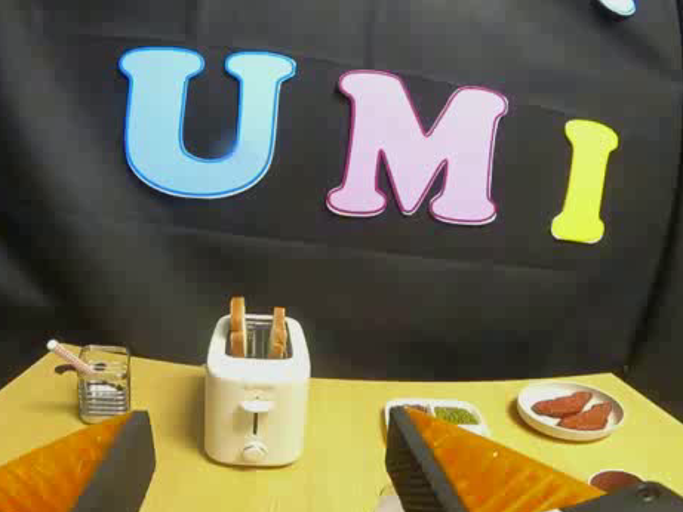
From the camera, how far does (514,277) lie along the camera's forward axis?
97.7 centimetres

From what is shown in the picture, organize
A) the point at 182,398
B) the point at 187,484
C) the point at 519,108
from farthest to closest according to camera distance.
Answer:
1. the point at 519,108
2. the point at 182,398
3. the point at 187,484

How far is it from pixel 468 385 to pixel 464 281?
234 mm

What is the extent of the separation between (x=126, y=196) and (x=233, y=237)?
0.210 meters

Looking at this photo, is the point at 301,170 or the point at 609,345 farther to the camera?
the point at 609,345

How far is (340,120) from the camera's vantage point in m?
0.840

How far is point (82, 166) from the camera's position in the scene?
75.1 cm

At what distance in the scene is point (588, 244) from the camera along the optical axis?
1.008 m

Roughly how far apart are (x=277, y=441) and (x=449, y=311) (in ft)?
1.750

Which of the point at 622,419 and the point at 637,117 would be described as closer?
the point at 622,419

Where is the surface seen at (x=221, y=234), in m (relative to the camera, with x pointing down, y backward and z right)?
(-0.042, -0.836, -0.210)

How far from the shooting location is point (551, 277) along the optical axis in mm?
999

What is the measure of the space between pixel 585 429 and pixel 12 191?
108.6cm

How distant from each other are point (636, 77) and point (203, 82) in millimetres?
1012

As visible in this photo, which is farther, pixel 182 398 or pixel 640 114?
pixel 640 114

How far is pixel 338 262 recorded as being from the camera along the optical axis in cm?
89.0

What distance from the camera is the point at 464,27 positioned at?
0.853 m

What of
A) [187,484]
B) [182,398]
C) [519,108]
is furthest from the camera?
[519,108]

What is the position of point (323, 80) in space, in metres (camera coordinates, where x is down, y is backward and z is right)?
(-0.360, -0.819, -0.026)

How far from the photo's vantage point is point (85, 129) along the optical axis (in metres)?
0.746

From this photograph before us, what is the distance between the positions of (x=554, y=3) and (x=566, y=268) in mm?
685

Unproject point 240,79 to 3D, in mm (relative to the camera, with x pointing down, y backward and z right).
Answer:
(-357, -788, -172)

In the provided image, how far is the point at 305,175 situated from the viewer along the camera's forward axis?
847mm
